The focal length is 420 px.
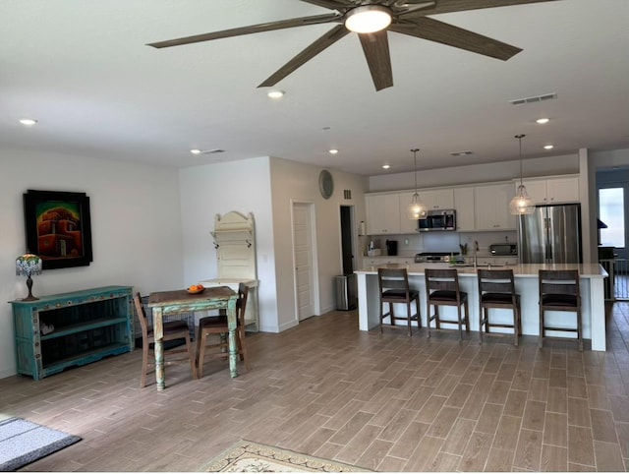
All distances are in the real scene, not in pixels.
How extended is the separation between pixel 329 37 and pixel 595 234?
7543mm

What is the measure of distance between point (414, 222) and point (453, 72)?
5634 millimetres

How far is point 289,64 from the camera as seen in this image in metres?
2.06

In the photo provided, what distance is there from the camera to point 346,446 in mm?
2910

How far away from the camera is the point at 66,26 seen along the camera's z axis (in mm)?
2189

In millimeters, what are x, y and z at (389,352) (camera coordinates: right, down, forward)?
(907, 1393, 5031)

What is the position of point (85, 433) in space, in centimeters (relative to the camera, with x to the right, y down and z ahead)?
(-182, 156, 332)

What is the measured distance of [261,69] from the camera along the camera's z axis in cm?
291

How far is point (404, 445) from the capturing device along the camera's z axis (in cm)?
290

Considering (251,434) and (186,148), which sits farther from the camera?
(186,148)

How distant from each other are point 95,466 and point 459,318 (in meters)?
4.22

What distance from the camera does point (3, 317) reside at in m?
4.83

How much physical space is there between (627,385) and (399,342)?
2402 millimetres

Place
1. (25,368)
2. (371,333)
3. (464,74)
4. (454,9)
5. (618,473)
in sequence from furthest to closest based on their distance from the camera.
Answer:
(371,333) > (25,368) > (464,74) > (618,473) > (454,9)

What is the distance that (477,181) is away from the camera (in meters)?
8.23

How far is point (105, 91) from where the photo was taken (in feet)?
10.4

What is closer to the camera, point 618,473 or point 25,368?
point 618,473

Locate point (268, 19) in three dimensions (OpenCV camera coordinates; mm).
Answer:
(-251, -1194, 2289)

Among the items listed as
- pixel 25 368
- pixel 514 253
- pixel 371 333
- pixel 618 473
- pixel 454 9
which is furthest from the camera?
pixel 514 253

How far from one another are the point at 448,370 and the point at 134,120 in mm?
4009

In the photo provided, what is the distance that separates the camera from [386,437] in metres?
3.03

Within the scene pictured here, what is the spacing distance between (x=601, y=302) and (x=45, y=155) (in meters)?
6.91

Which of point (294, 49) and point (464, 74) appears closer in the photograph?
point (294, 49)
